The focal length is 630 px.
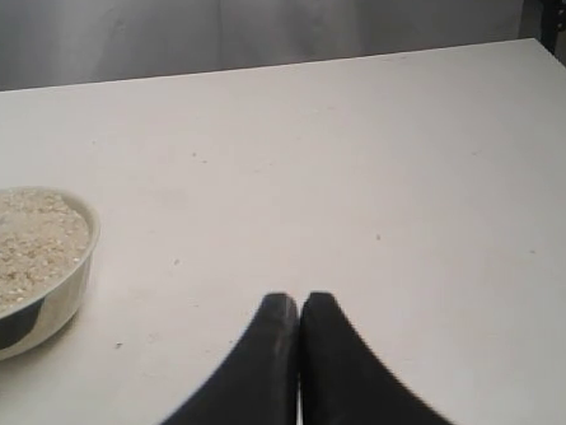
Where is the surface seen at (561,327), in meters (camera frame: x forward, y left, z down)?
(0.351, -0.155, 0.064)

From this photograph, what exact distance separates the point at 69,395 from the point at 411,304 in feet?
0.644

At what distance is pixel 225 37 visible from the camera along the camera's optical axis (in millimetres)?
834

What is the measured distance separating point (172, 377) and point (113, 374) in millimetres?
32

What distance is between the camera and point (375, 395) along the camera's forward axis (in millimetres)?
84

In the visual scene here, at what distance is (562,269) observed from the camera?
1.273ft

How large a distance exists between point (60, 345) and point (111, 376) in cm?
4.2

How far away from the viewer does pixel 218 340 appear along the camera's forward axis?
360 mm

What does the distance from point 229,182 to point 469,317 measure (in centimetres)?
21.6

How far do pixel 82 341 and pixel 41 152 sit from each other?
0.790ft

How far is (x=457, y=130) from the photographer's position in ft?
1.752

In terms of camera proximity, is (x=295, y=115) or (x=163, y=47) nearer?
(x=295, y=115)

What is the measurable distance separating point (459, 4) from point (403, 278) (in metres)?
0.538

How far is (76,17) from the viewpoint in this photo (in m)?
0.835

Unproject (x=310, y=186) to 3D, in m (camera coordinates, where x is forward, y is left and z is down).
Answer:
(0.480, -0.022, -0.020)

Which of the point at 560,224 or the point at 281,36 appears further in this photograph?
the point at 281,36

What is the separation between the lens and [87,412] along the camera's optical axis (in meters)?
0.325

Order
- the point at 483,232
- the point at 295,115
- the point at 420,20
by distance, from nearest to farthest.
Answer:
the point at 483,232, the point at 295,115, the point at 420,20

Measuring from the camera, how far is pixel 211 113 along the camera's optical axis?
0.592 meters

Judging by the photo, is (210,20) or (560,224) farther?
(210,20)

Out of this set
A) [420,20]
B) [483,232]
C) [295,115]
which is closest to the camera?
[483,232]

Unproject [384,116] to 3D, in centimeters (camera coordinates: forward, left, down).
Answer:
(56.4, -9.2, -8.7)

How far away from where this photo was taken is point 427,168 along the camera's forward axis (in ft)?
1.607
